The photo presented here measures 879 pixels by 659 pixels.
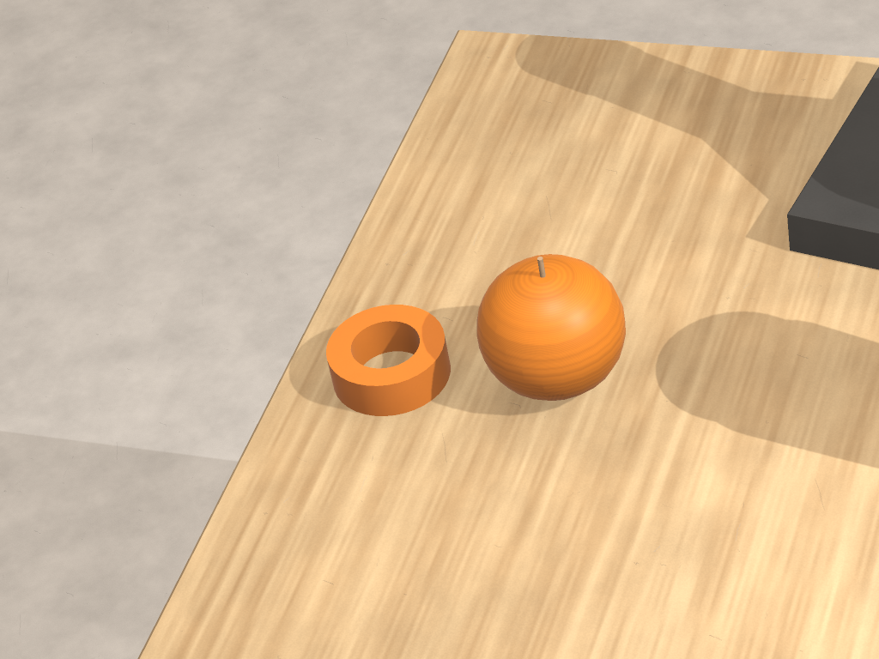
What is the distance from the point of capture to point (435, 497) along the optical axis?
44.20 inches

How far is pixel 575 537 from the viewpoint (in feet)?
3.584

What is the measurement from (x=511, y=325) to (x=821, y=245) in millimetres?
170

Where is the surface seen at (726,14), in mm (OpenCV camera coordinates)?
(314, -345, 2803)

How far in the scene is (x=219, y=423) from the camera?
243.2 cm

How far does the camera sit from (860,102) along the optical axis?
4.092ft

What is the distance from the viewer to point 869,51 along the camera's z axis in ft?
8.907

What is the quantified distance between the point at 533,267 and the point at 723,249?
12.6cm

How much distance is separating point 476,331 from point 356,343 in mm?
66

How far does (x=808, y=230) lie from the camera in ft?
3.919

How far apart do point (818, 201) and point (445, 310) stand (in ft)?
0.597

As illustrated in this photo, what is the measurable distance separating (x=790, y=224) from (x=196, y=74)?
1740 mm

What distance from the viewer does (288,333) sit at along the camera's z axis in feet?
8.248

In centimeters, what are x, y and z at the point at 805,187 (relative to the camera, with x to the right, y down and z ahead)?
(17.2, -6.7, 120.6)

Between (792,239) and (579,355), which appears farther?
(792,239)

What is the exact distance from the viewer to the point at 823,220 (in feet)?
3.892

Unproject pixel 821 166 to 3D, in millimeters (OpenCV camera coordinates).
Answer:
(181, -77, 1216)

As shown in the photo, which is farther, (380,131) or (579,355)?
(380,131)

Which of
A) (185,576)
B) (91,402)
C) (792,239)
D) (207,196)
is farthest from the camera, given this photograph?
(207,196)

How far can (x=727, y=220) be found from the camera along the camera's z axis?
48.55 inches

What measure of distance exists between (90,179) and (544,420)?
65.60 inches

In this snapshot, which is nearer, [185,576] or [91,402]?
[185,576]

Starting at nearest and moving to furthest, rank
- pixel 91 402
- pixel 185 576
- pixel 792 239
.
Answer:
pixel 185 576 < pixel 792 239 < pixel 91 402
